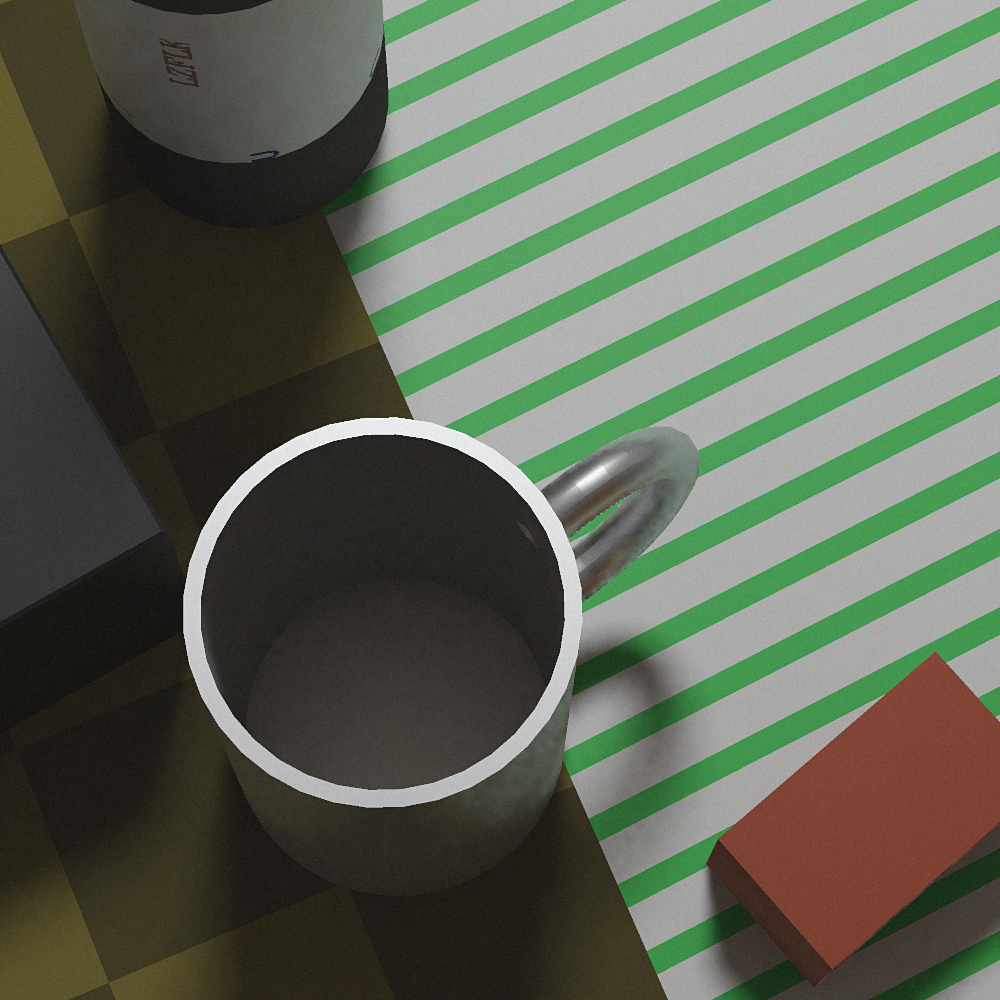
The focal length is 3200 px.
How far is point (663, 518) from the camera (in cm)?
61.9
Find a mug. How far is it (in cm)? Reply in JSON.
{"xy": [409, 636], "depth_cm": 65.7}
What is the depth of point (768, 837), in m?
0.617
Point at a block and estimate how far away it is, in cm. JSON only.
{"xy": [867, 820], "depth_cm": 61.8}
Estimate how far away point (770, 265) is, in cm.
68.2
